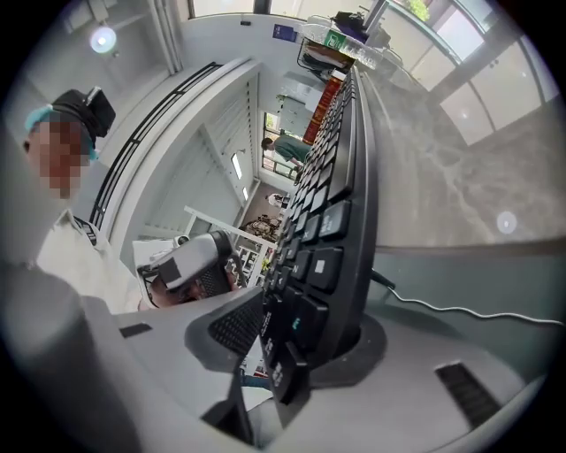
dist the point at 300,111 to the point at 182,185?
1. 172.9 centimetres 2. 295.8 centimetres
2.
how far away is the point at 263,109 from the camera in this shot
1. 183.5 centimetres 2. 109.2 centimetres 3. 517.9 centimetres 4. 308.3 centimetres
4.
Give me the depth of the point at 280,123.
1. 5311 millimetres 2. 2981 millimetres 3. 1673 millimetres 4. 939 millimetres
2.
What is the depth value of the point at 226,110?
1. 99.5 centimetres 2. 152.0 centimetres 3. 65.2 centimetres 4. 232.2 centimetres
4.
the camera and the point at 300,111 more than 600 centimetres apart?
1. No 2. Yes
1.
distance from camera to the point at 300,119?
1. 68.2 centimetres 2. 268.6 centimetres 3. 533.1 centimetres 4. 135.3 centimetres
2.
